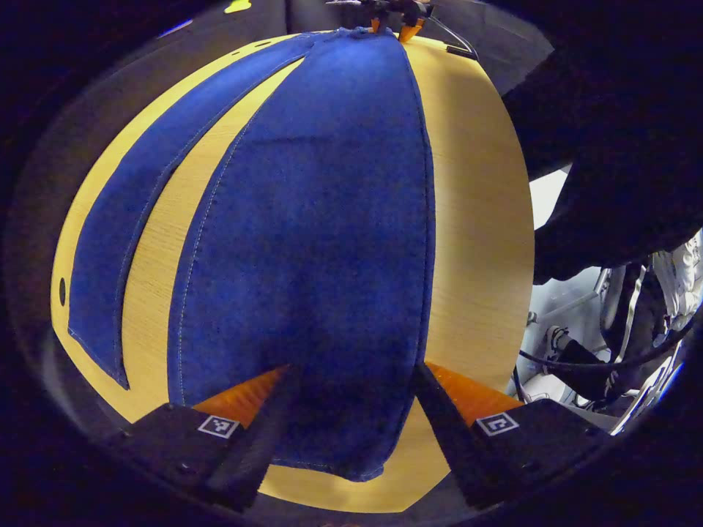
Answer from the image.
From this vantage point, how far off is the spot at x=281, y=191, in millimeters? Digits only. 172
i need the depth for the spot at x=518, y=206
I need it in millimeters. Digits only. 177
Farther one, the spot at x=545, y=350 or the spot at x=447, y=361? spot at x=545, y=350
Is the spot at x=259, y=435 nearer than 40 millimeters to the camera or not? Nope
How far does the spot at x=281, y=263 lie from the point of view of this shot, in millimeters? Digits only. 158
